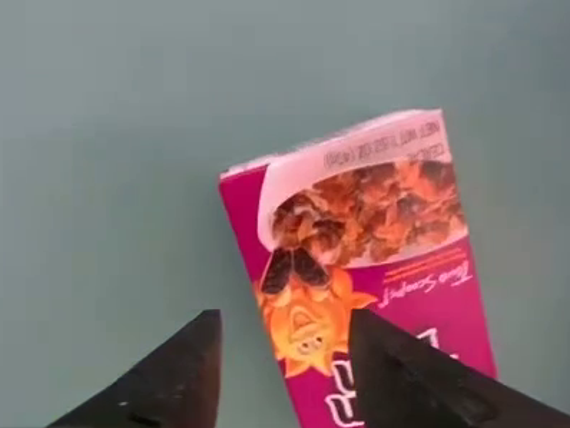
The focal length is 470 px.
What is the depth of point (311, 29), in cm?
17.3
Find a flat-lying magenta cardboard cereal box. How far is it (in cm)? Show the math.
Position in the image: (371, 272)
Edge pixels: (266, 332), (474, 263)
Apparent size = sqrt((474 - 266)**2 + (332 - 263)**2) = 219 px
Physical size ~ 7.3 cm
Depth = focal length * physical size / apparent size = 470 * 7.3 / 219 = 15.7 cm
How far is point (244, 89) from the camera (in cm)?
17.7
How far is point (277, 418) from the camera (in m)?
0.215
